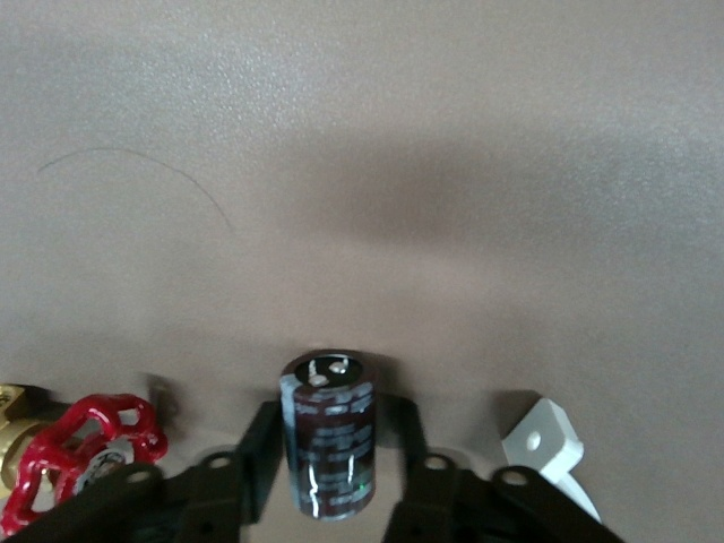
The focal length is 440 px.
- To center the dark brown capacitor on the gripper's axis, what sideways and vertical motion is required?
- 0 millimeters left, 19 millimeters up
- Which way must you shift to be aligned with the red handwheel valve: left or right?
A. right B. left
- B
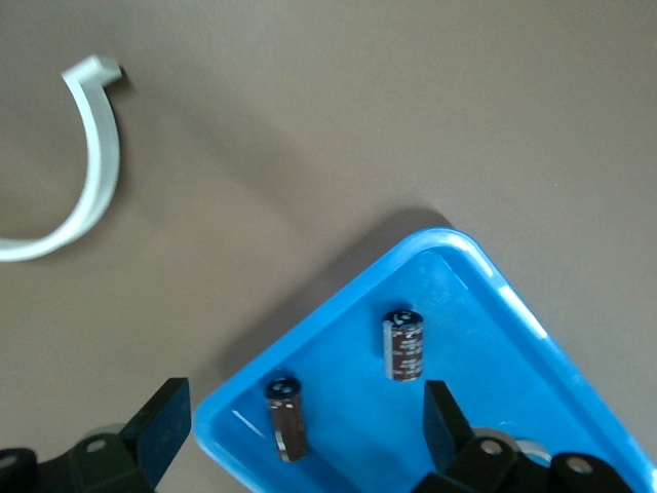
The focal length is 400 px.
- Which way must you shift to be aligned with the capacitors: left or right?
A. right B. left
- A
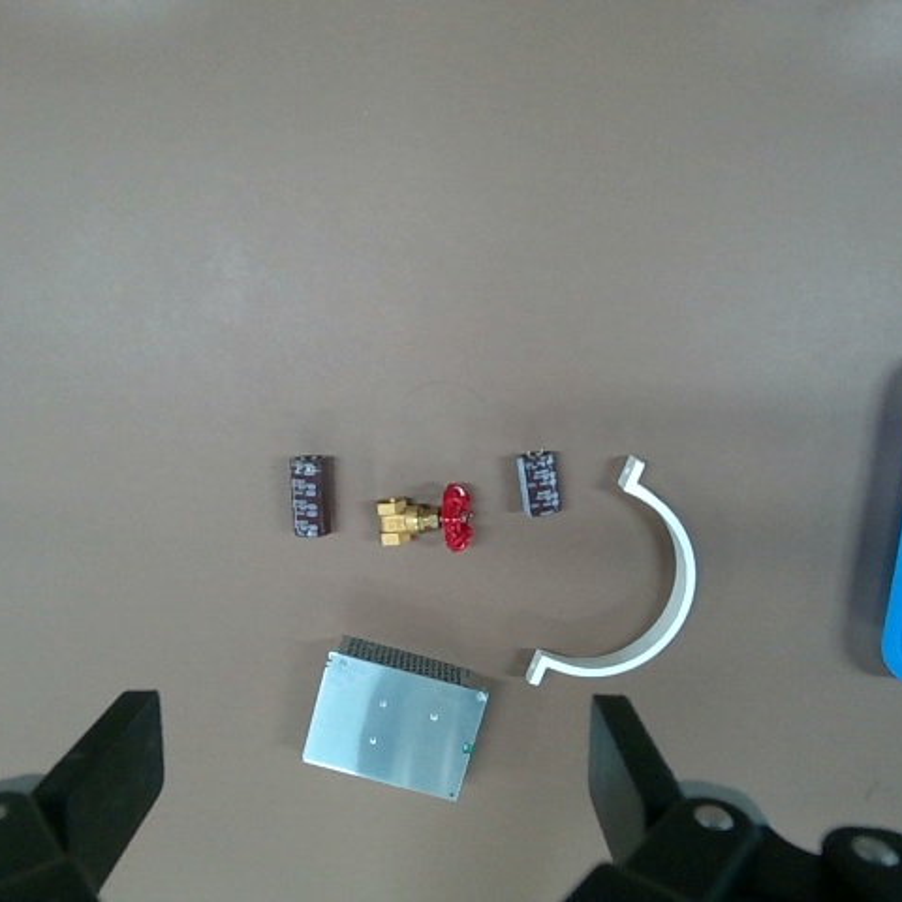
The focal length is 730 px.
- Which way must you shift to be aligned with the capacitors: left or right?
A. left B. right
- A
